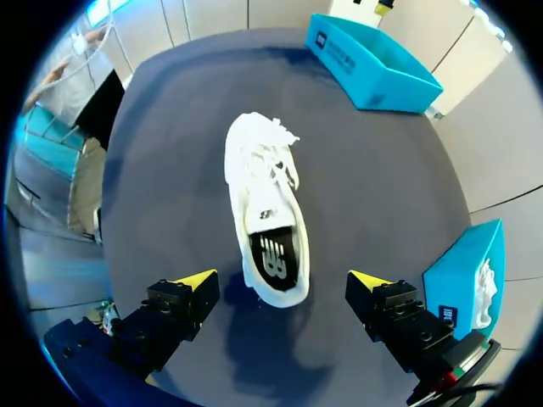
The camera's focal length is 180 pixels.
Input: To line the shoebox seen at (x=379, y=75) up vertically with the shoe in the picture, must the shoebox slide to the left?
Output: Yes.
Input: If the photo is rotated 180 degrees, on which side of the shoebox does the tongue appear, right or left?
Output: Right.
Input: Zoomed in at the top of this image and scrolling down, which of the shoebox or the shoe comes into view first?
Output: The shoebox.
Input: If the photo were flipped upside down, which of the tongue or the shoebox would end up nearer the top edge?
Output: The tongue.
